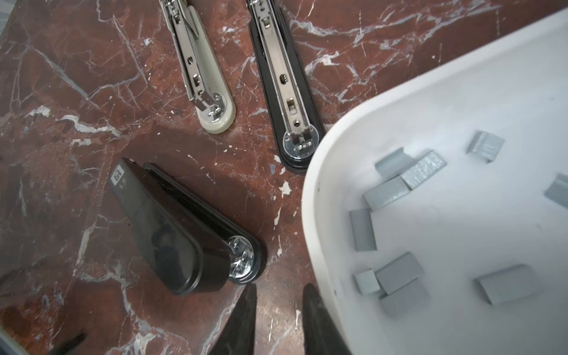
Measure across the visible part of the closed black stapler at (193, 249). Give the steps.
Physical size ≈ 12.7 cm
Edges: (110, 186), (239, 284)
Apparent size = √((239 − 110)² + (284 − 186)²) = 162 px
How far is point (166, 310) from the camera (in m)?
0.173
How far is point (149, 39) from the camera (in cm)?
24.9
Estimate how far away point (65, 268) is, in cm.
21.4
